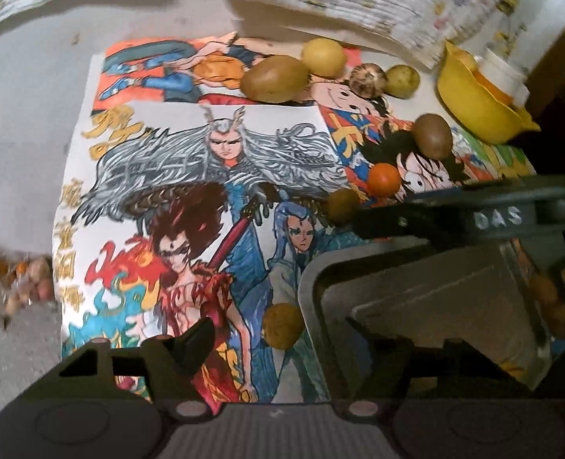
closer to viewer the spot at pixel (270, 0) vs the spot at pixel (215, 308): The spot at pixel (215, 308)
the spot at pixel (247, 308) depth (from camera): 19.0 cm
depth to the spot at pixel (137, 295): 16.7 cm
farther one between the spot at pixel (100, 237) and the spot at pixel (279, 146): The spot at pixel (279, 146)
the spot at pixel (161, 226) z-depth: 18.6 cm
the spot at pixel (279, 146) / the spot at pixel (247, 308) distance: 15.1 cm
